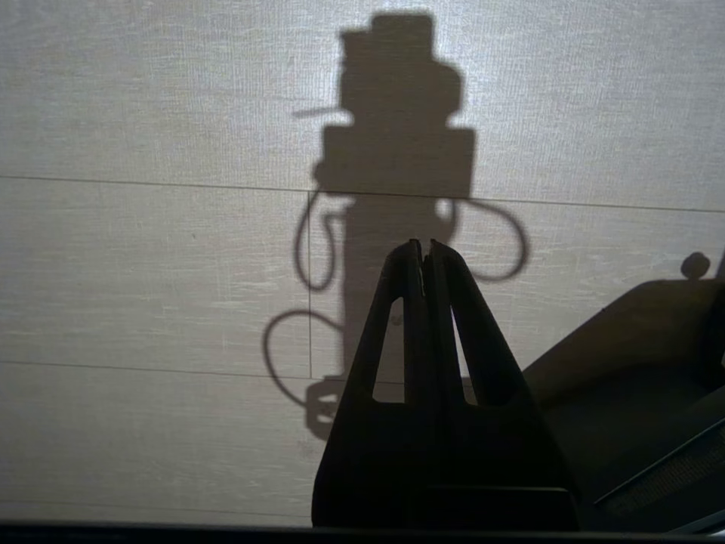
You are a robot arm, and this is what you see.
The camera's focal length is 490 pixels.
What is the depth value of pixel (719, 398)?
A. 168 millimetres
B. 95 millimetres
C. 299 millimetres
C. 299 millimetres
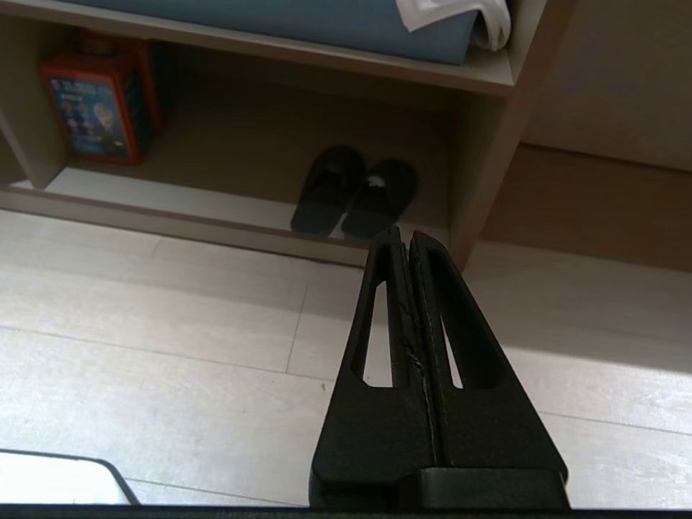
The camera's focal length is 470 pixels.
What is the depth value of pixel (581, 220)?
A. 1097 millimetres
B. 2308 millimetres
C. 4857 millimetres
A. 1097 millimetres
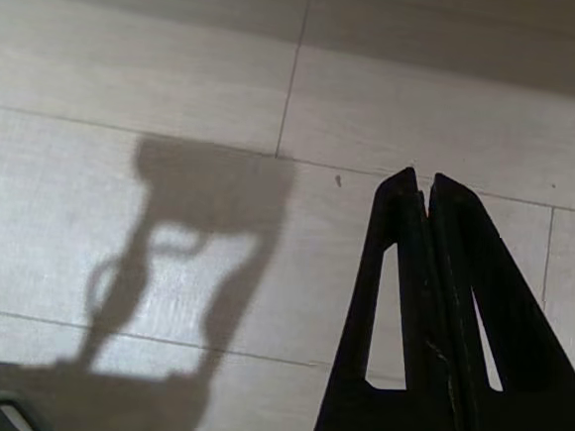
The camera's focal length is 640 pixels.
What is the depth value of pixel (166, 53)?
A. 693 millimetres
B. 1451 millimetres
A. 693 millimetres
